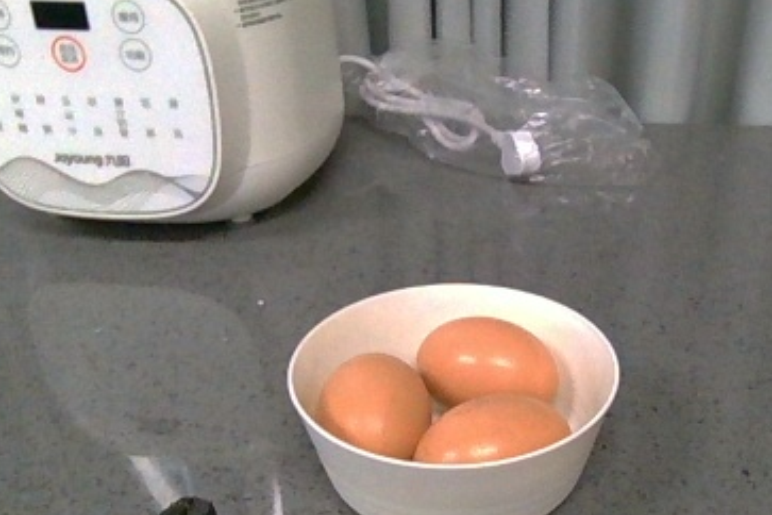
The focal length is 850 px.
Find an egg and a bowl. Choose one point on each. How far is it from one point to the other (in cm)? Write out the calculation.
Egg: at (375, 405), depth ≈ 30.0 cm
Bowl: at (456, 503), depth ≈ 27.5 cm
Gap in the image plane ≈ 4.2 cm
Depth gap = 30.0 - 27.5 = 2.5 cm
Total distance = √(gap in the image plane² + depth gap²) = √(4.2² + 2.5²) = 4.9 cm
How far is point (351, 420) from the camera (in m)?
0.297
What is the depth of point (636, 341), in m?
0.416
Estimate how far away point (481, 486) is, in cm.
26.9
